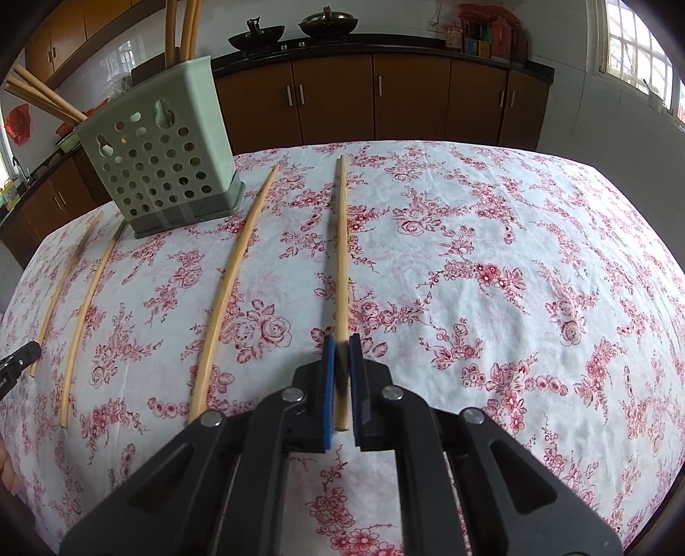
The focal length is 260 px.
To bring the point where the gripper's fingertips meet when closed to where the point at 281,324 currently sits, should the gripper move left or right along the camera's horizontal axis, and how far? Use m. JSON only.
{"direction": "left", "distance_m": 0.035}

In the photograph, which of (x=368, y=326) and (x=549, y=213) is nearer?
(x=368, y=326)

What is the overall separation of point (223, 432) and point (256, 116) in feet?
4.431

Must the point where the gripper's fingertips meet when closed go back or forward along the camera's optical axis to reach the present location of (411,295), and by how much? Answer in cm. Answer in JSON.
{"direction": "forward", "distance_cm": 2.0}

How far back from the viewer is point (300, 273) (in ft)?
0.543

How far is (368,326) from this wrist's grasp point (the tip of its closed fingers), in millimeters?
19

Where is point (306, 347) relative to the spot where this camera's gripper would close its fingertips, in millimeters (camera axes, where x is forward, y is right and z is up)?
(3, -19, 1)

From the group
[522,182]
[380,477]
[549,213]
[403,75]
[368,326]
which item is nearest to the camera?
[380,477]

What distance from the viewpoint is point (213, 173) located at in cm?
18.4

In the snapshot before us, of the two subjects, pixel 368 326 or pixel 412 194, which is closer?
pixel 368 326

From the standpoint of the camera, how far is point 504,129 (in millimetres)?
1163

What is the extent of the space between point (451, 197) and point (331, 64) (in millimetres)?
1145

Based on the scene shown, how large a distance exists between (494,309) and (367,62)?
127.4 cm

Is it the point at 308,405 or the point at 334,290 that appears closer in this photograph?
the point at 308,405

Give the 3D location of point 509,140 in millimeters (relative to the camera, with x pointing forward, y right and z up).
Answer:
(1216, 1043, 862)

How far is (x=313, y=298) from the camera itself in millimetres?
152

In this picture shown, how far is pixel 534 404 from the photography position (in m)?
0.098

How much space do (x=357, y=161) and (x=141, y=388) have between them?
0.282 m

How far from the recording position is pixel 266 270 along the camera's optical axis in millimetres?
169

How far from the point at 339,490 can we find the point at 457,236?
178 millimetres

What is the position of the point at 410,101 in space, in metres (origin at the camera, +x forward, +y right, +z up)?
(1.067, 0.345, 0.892)

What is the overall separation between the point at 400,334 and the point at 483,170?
236 millimetres

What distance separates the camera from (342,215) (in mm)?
198

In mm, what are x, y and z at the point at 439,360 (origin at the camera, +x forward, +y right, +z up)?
(122, 50, -41)

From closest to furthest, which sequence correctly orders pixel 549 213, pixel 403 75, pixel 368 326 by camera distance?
pixel 368 326 < pixel 549 213 < pixel 403 75

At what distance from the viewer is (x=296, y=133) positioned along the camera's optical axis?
3.812 ft

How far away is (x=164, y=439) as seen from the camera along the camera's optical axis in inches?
3.82
